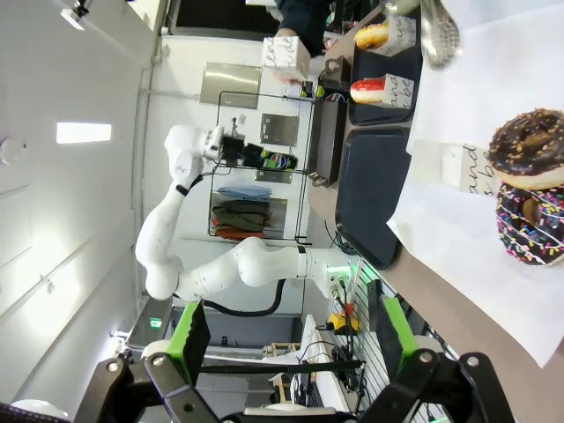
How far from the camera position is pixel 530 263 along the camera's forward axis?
21.2 centimetres

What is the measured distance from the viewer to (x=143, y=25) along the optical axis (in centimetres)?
331.7

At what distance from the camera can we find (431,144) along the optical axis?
0.379 meters

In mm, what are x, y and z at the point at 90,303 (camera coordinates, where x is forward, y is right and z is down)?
(2958, -2100, 937)

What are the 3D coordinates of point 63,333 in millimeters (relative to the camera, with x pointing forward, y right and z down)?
(2410, -2101, 1112)

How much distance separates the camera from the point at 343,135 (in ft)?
2.812

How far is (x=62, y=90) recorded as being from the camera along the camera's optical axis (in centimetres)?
211.7

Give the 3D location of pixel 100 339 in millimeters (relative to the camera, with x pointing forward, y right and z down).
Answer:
(3109, -2132, 1423)

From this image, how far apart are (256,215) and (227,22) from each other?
8.748 feet

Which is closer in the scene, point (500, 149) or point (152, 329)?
point (500, 149)

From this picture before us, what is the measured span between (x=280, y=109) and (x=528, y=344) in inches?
160.21

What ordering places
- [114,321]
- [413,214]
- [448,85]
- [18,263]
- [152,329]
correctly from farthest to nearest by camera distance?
1. [152,329]
2. [114,321]
3. [18,263]
4. [413,214]
5. [448,85]

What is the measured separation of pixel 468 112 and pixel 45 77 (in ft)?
9.156

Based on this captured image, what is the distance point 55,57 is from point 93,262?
2.100 meters

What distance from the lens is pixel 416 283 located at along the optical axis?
1.517 ft

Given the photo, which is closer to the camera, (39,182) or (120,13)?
(39,182)

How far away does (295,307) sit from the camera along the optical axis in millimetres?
4801

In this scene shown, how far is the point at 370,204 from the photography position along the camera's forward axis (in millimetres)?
654

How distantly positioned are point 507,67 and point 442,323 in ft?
1.097

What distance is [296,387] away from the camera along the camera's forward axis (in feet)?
4.509

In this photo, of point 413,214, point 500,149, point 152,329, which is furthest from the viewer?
point 152,329

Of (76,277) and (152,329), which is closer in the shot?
(76,277)

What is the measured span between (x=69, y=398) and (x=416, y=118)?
3.587 m
